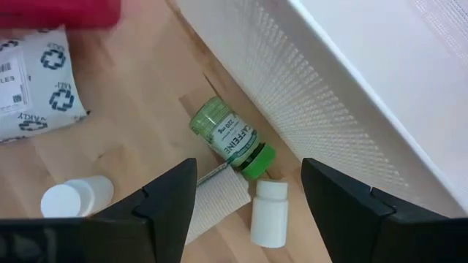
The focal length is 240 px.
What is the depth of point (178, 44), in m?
0.306
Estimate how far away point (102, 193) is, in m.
0.261
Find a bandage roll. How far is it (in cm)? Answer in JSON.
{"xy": [218, 201], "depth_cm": 26.2}
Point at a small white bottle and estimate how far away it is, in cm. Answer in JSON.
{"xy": [267, 212], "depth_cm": 26.9}
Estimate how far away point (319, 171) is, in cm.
9.0
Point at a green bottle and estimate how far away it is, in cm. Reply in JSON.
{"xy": [230, 139], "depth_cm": 25.6}
